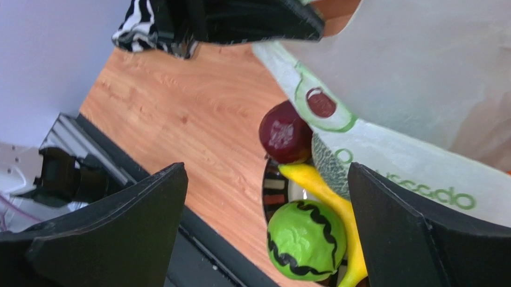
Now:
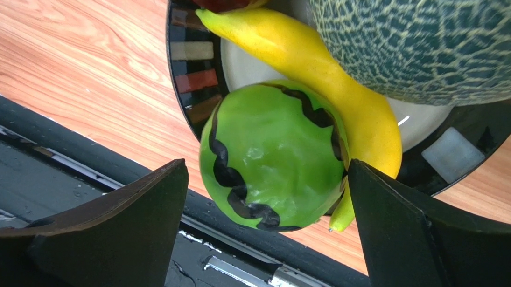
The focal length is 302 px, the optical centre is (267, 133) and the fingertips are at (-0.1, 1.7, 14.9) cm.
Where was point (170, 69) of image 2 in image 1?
[262, 193]
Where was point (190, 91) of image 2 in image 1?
[269, 204]
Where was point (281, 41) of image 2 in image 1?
[310, 179]
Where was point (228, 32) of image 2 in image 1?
[290, 175]
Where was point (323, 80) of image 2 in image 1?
[332, 201]
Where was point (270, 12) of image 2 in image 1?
[307, 165]
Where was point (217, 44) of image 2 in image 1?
[287, 181]
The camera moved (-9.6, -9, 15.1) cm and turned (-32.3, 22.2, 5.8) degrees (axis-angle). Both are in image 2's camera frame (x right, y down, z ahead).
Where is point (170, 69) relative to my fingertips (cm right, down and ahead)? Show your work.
Match in image 1: (262, 193)
Lens distortion: small
Corrected for the turn = (262, 193) rotated by (32.3, -22.2, -5.8) degrees = (128, 19)
Parallax in y = 19 - 69 = -50 px
Pixels from centre = 19 - 133 = -114 px
Depth = (focal length · move down - pixels from centre · move ahead) / parallax = (302 · (-9) - (-114) · 15.1) / (-50) = (-2718 - (-1721.4)) / (-50) = -996.6 / (-50) = 19.9 cm
Right of the camera = (x - centre x) · depth / focal length = (170 - 267) · 19.9 / 302 = -6.4 cm
Down from the camera = (y - centre y) · depth / focal length = (69 - 133) · 19.9 / 302 = -4.2 cm
From the fingertips = (right, down, depth) - fingertips = (-6.4, -4.2, 19.9) - (-0.1, 1.7, 14.9) = (-6.3, -5.9, 5.0) cm
If I closed now, would that point be between the fingertips? no
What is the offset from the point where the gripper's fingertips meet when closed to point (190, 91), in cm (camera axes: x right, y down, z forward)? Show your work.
Match in image 1: (269, 204)
Lens distortion: small
Corrected for the turn = (269, 204) rotated by (32.3, -22.2, -5.8) degrees = (140, 31)
Parallax in y = 31 - 91 = -60 px
Pixels from centre = 31 - 133 = -102 px
Depth = (focal length · move down - pixels from centre · move ahead) / parallax = (302 · (-9) - (-102) · 15.1) / (-60) = (-2718 - (-1540.2)) / (-60) = -1177.8 / (-60) = 19.6 cm
Right of the camera = (x - centre x) · depth / focal length = (190 - 267) · 19.6 / 302 = -5.0 cm
Down from the camera = (y - centre y) · depth / focal length = (91 - 133) · 19.6 / 302 = -2.7 cm
From the fingertips = (right, down, depth) - fingertips = (-5.0, -2.7, 19.6) - (-0.1, 1.7, 14.9) = (-4.9, -4.4, 4.7) cm
If I closed now, would that point be between the fingertips? no
